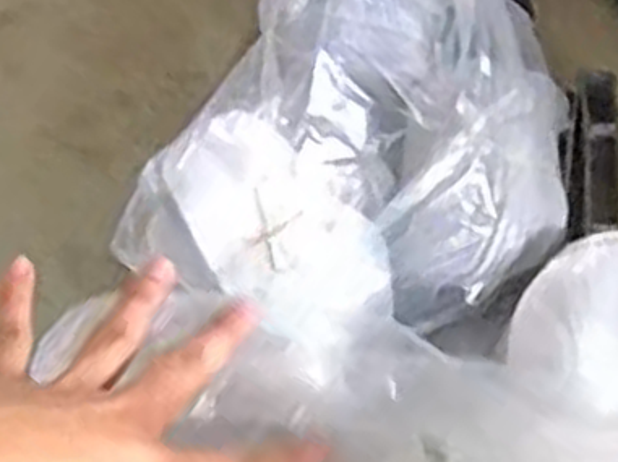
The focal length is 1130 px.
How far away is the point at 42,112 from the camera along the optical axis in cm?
72.5

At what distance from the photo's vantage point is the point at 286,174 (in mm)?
582

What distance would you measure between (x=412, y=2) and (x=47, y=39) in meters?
0.283

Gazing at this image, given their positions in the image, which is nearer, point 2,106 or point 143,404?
point 143,404

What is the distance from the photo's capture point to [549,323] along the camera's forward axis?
538 millimetres

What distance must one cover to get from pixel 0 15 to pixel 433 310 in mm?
385

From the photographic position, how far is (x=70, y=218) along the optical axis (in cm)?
69.8

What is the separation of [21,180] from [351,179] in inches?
8.84

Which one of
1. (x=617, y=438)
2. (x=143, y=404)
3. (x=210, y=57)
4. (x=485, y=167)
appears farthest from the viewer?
(x=210, y=57)

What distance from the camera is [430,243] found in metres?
0.561

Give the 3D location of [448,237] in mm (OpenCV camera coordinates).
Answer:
(69, 3, 560)

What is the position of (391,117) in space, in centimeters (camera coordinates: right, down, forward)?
(4.3, -5.8, 58.7)

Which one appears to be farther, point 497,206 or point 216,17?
point 216,17

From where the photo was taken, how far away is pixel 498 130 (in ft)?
1.888

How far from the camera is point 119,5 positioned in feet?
2.476

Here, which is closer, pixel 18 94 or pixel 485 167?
pixel 485 167

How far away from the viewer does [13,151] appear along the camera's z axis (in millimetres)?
701

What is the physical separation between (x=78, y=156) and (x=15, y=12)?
129 millimetres

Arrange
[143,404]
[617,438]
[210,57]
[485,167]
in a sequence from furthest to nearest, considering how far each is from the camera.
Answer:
[210,57], [485,167], [617,438], [143,404]

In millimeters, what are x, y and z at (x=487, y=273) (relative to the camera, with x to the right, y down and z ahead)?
(90, 21, 569)

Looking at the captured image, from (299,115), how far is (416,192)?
0.070 metres

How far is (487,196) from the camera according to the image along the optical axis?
0.563m

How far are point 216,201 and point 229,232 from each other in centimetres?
1.7
